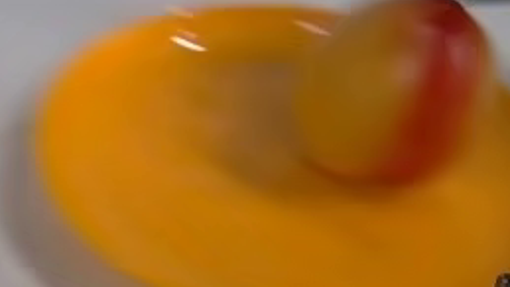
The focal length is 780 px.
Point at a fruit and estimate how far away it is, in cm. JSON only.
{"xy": [392, 89], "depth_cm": 25.7}
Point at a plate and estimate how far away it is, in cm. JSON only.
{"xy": [184, 175], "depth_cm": 29.0}
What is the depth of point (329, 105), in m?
0.272
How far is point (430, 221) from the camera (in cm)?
27.7
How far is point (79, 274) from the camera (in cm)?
25.9
